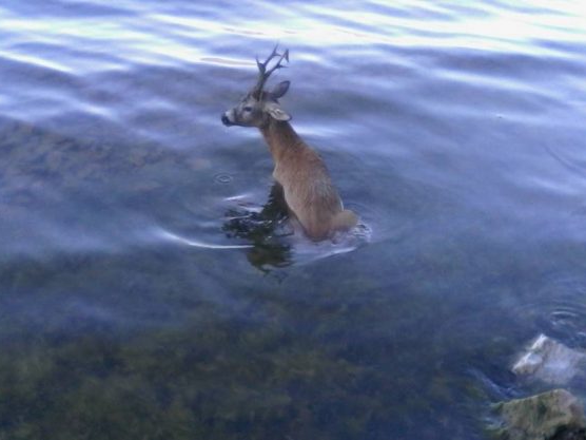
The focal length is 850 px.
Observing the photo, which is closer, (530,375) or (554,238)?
(530,375)

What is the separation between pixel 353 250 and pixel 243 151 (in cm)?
253

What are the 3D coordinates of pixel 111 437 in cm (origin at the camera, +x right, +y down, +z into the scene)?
(-115, 137, 531)

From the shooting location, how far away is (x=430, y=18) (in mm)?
15491

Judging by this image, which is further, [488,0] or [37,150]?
[488,0]

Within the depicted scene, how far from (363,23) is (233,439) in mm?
10861

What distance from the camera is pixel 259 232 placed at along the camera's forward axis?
7.94 meters

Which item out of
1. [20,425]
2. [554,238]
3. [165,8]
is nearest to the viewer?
[20,425]

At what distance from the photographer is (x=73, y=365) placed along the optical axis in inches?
232

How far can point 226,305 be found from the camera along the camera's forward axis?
21.9 ft

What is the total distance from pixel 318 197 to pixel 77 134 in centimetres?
304

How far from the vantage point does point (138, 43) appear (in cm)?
1278

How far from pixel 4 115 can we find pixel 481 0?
11.1m

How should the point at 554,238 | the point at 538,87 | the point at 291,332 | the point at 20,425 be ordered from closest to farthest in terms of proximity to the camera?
the point at 20,425 < the point at 291,332 < the point at 554,238 < the point at 538,87

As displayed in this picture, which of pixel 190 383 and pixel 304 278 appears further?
pixel 304 278

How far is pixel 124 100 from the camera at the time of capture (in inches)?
411

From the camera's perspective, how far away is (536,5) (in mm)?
17321

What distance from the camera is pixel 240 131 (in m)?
10.1

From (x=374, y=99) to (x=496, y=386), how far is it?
19.1 ft

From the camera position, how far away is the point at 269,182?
29.7 ft

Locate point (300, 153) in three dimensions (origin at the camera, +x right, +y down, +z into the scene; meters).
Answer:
(0.08, -0.67, 8.56)

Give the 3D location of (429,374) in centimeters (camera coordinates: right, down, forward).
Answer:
(97, 110, 606)

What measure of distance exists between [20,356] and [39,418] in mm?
705
